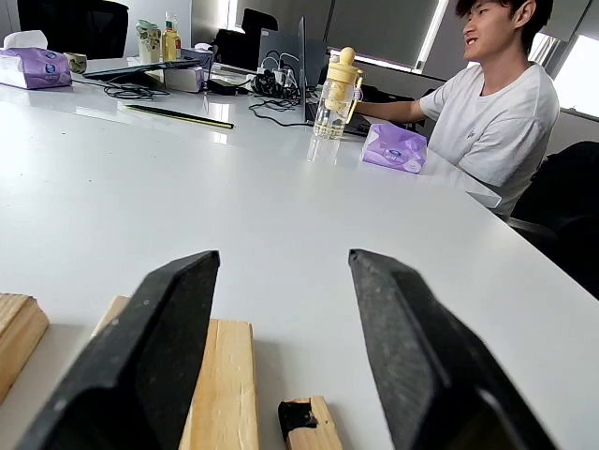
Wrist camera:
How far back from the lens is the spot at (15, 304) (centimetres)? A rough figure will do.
14
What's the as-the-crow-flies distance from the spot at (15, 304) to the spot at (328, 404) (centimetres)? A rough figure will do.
17
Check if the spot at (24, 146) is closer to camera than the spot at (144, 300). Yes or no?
No
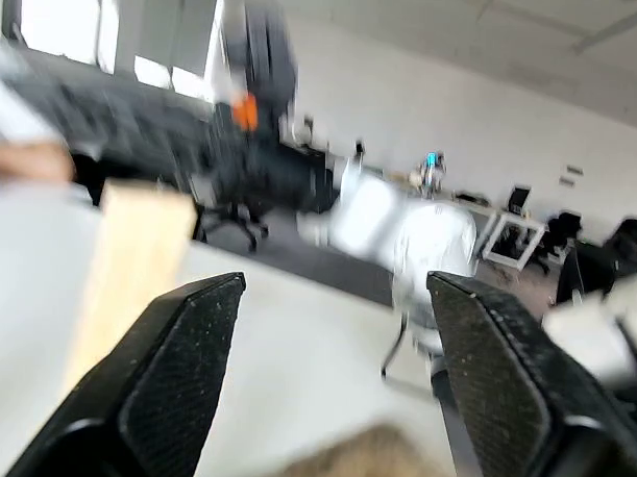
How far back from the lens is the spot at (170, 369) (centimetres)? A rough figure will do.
6
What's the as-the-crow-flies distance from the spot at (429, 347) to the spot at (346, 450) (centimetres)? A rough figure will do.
14
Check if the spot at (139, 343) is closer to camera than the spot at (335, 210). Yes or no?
Yes
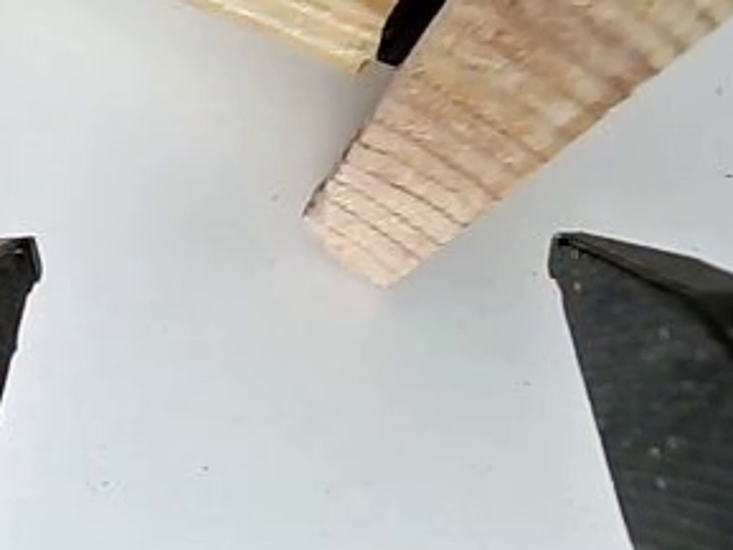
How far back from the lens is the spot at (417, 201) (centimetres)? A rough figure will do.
13
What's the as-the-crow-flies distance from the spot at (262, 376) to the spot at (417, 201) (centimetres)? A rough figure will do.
5
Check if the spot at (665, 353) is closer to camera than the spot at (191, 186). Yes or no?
Yes
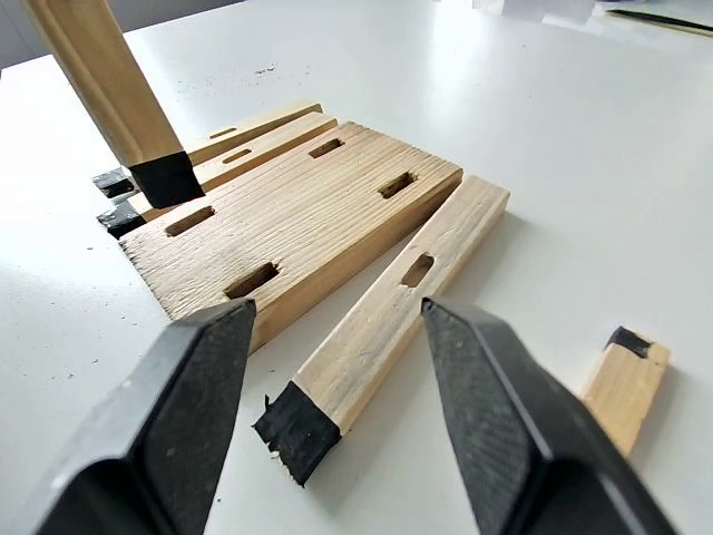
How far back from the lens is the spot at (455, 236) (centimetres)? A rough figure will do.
20
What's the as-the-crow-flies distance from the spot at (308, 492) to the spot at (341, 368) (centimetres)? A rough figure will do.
5
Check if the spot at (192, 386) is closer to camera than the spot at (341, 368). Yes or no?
Yes
